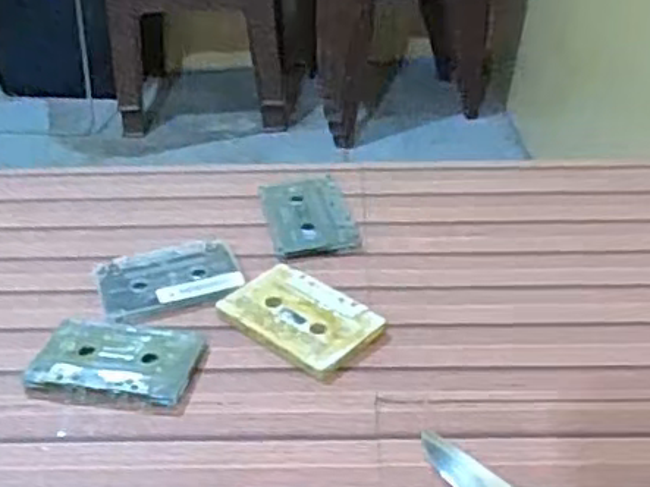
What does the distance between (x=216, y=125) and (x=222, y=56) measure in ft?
0.687

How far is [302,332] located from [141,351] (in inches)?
4.03

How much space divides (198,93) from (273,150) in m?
0.305

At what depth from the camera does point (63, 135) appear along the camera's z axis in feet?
8.264

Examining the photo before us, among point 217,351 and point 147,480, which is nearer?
point 147,480

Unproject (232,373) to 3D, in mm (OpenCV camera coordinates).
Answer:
(-57, 80, 511)

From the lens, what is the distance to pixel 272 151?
8.307 feet

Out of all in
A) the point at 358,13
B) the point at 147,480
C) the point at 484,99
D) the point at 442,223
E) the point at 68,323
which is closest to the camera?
the point at 147,480

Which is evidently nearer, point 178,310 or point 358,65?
point 178,310

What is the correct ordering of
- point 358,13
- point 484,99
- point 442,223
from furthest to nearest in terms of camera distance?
point 484,99 → point 358,13 → point 442,223

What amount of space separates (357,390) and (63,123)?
87.54 inches

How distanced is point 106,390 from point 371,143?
6.557 ft

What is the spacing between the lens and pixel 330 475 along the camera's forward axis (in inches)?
17.55

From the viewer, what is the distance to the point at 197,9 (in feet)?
8.293

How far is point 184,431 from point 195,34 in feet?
7.277

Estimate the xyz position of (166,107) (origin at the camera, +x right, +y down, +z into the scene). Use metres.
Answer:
(-0.489, -0.417, 2.599)

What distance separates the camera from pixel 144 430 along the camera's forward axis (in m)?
0.477

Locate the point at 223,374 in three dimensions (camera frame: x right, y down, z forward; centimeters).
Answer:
(-6.3, 8.1, 51.1)

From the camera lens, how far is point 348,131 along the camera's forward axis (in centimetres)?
243.0

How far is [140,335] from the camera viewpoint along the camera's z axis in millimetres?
535

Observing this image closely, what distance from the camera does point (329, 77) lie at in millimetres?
2445

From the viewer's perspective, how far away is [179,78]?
8.527 feet

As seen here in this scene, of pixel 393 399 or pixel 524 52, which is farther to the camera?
pixel 524 52
